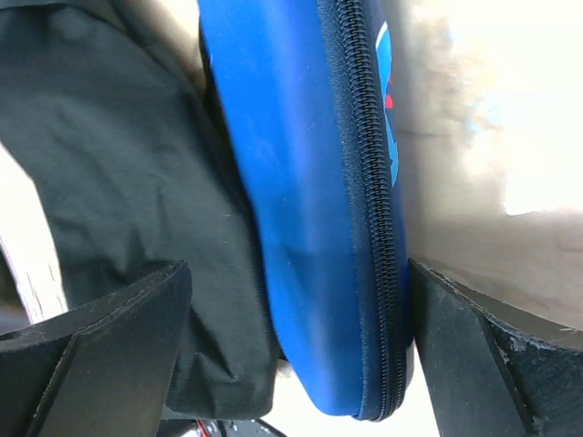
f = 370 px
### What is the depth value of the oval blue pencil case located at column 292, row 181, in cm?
About 12.4 centimeters.

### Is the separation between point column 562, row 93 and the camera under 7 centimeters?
No.

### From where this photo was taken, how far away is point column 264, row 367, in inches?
About 8.3 inches.

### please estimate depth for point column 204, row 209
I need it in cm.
About 18.5 centimeters.

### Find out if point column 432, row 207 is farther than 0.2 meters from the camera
No.

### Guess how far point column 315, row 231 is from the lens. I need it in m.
About 0.120 meters.

